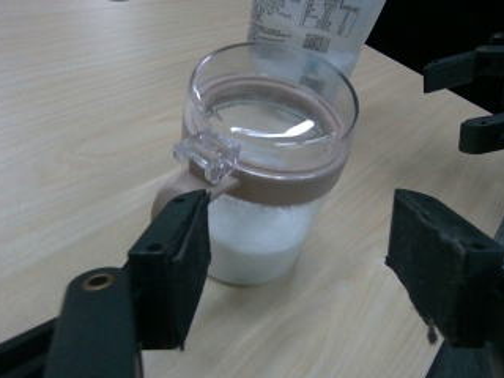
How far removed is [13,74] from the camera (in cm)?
29.8

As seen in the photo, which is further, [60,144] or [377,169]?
[377,169]

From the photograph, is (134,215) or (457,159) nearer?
(134,215)

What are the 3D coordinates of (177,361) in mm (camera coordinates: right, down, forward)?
(-36, 84, 169)

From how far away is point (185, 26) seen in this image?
0.428 m

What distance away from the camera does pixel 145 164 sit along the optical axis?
0.834 ft

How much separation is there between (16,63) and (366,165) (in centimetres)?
31.9

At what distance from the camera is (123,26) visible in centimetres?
39.6

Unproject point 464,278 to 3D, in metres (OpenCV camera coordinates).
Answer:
(0.044, 0.018, 0.068)

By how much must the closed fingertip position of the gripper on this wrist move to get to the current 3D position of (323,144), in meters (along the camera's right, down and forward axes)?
(0.013, -0.026, 0.029)

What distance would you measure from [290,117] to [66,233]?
14.6cm

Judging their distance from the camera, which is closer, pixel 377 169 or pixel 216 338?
pixel 216 338

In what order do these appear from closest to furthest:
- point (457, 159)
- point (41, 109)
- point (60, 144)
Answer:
1. point (60, 144)
2. point (41, 109)
3. point (457, 159)

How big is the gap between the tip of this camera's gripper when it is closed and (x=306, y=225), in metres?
0.062

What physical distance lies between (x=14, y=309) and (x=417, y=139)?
0.353m

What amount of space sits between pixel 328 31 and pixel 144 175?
0.539 ft

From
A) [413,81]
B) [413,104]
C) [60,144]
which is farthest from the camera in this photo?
[413,81]

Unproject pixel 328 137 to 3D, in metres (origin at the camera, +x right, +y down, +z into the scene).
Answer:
(0.033, -0.022, 0.144)

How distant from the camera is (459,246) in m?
0.069

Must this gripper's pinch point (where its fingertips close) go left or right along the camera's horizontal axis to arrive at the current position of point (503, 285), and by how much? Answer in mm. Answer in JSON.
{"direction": "right", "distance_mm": 35}

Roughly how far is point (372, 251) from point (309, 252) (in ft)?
0.156

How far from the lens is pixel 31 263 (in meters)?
0.190

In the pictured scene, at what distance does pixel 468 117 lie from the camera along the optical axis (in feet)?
1.305

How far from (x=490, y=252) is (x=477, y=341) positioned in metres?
0.021

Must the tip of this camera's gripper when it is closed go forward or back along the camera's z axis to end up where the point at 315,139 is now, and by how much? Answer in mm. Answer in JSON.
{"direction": "forward", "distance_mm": 28}

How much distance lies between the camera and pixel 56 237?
20.3cm

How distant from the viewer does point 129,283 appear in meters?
0.067
